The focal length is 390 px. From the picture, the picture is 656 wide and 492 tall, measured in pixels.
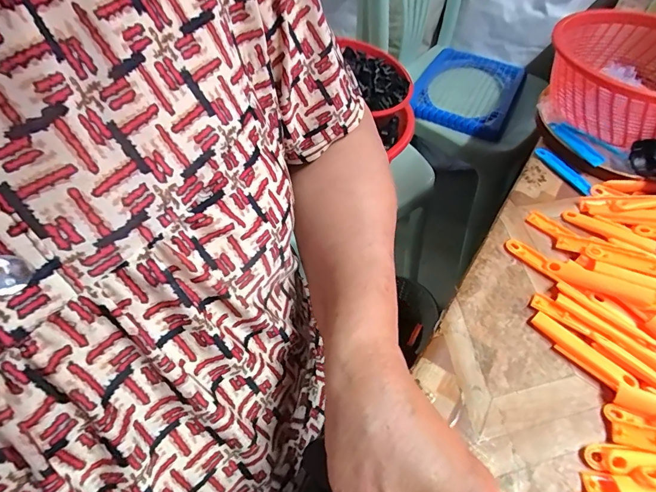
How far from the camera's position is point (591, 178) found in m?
0.368

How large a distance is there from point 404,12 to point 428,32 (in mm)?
198

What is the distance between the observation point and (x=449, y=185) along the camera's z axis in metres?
1.347

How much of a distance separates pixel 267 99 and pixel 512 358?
239 mm

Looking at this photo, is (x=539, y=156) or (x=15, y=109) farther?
(x=539, y=156)

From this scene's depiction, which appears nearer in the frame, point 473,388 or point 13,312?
point 13,312

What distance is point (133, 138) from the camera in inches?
6.44

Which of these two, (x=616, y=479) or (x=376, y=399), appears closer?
(x=376, y=399)

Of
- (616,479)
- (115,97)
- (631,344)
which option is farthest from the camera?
(631,344)

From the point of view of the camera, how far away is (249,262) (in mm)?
214

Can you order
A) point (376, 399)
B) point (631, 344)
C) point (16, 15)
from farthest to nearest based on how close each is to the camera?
1. point (631, 344)
2. point (376, 399)
3. point (16, 15)

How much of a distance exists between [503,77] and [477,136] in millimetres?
252

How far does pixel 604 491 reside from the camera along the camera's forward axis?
0.709 ft

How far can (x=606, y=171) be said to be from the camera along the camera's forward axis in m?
0.364

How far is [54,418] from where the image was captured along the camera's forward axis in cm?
15.7

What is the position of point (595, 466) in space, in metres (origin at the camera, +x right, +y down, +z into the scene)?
(0.164, 0.135, 0.226)

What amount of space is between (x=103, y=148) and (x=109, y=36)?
4.1cm

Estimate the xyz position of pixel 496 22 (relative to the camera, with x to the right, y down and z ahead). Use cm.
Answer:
(45.1, -59.7, 101.0)

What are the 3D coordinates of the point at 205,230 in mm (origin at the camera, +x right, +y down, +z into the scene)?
(-57, -7, 190)

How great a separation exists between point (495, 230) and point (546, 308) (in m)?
0.083

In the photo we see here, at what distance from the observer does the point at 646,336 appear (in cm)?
26.5

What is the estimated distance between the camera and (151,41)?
16.5 centimetres
